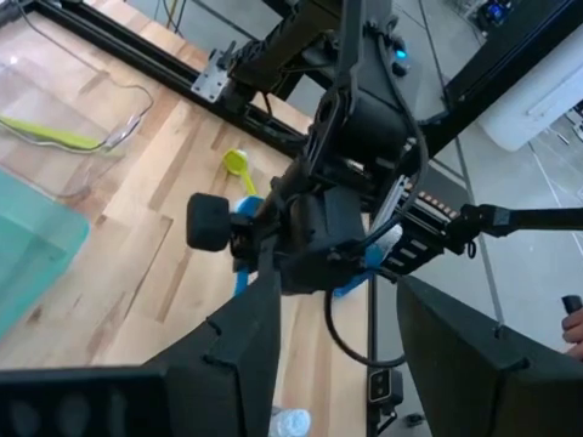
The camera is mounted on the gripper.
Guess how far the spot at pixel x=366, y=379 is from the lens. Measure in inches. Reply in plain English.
Relative to the camera, the spot at pixel x=366, y=379 sits at a depth of 23.7 inches.
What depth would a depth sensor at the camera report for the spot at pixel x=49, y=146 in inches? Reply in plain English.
The spot at pixel x=49, y=146 sits 21.8 inches from the camera.
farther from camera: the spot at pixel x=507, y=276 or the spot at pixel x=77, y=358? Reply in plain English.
Between the spot at pixel x=507, y=276 and the spot at pixel x=77, y=358, the greater distance from the camera belongs to the spot at pixel x=507, y=276.
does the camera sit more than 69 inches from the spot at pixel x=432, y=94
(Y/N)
Y
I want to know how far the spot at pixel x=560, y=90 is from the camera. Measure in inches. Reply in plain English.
The distance between the camera and the spot at pixel x=560, y=90 comes out to 140.9 inches.
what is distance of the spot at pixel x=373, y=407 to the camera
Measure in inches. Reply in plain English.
In camera coordinates, the spot at pixel x=373, y=407 has a depth of 22.2 inches.
